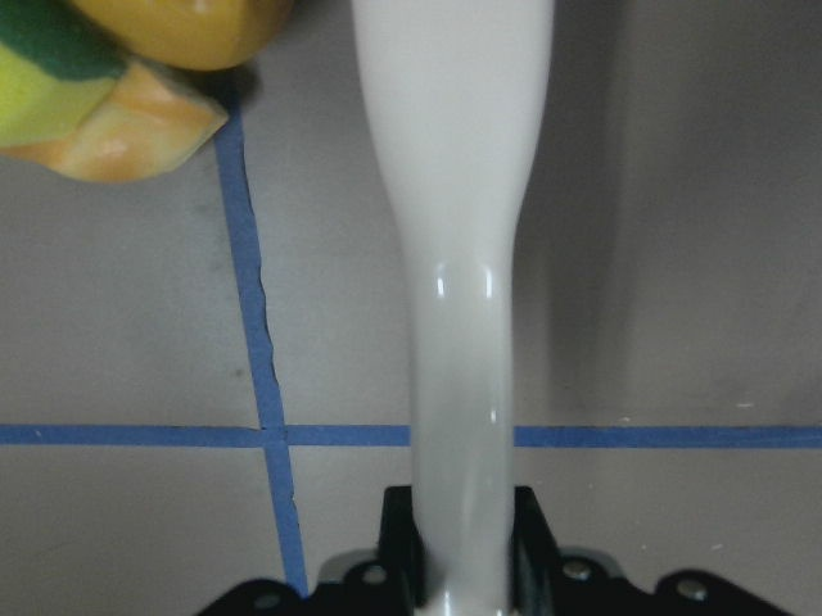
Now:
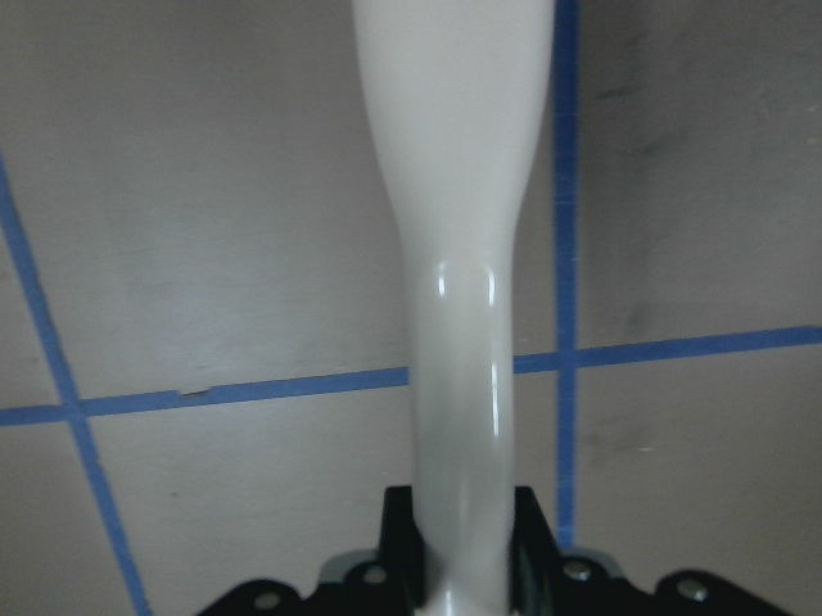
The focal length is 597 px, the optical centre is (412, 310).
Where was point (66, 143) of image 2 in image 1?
[338, 98]
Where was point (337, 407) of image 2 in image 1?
[603, 464]
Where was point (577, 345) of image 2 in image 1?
out of view
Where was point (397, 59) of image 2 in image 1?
moved
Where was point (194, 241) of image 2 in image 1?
hidden
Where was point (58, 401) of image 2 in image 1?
[259, 424]
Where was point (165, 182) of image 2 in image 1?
hidden
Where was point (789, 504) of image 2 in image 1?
out of view
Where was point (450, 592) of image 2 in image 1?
moved
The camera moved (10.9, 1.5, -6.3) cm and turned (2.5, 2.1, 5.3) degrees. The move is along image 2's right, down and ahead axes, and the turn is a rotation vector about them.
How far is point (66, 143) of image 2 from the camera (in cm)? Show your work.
Match in image 1: (338, 98)
Lens distortion: small
With the camera's turn undone = (338, 98) rotated by (-2.5, -2.1, -5.3) degrees = (299, 134)
Parallax in x = 299 − 66 = 233 px
Pixels from centre = 299 − 412 = -113 px
Depth = (focal length × move right − pixels from centre × move ahead) ÷ parallax = (597 × 10.9 − (-113) × (-6.3)) ÷ 233 = (6507.3 − 711.9) ÷ 233 = 5795.4 ÷ 233 = 24.9 cm
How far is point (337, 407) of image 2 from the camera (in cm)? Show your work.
Match in image 1: (603, 464)
Lens distortion: small
With the camera's turn undone = (603, 464) rotated by (-2.5, -2.1, -5.3) degrees = (596, 473)
Parallax in x = 596 − 337 = 259 px
Pixels from centre = 596 − 412 = 184 px
Depth = (focal length × move right − pixels from centre × move ahead) ÷ parallax = (597 × 10.9 − 184 × (-6.3)) ÷ 259 = (6507.3 − (-1159.2)) ÷ 259 = 7666.5 ÷ 259 = 29.6 cm
